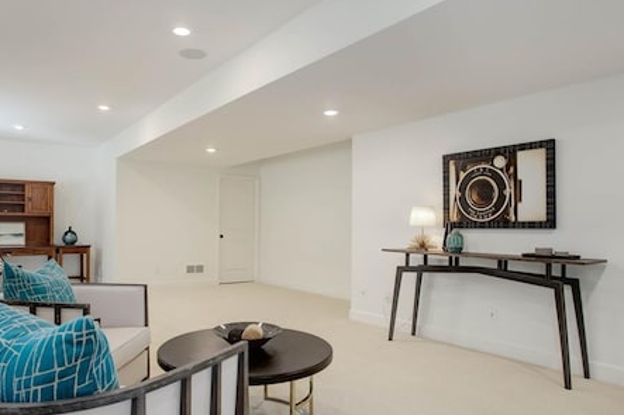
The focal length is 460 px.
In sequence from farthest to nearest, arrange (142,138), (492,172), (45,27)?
1. (142,138)
2. (492,172)
3. (45,27)

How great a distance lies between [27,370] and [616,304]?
3.60 m

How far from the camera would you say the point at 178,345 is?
7.74 ft

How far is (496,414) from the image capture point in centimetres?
266

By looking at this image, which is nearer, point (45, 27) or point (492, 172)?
point (45, 27)

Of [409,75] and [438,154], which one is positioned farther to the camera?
[438,154]

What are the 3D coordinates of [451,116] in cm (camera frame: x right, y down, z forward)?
(129, -85, 439)

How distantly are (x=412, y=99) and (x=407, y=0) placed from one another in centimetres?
151

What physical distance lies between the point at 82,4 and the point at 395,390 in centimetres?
320

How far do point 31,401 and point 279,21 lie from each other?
112 inches

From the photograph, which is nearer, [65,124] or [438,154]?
[438,154]

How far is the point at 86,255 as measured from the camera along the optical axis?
762 centimetres

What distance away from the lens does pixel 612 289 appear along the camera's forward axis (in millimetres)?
3316

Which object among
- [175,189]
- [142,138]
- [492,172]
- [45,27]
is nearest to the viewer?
[45,27]

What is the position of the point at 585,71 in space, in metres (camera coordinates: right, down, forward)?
(1.83, -0.92, 3.23)

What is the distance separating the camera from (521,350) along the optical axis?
12.3 ft

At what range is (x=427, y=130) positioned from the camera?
4599 mm

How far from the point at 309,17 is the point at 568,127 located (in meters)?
2.12

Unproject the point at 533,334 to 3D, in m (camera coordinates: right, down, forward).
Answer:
(1.75, 1.01, 3.71)

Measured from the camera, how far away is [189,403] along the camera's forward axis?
115 cm

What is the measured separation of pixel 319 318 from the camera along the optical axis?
5.18 meters

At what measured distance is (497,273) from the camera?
3723 millimetres

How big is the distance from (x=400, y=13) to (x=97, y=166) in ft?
23.3
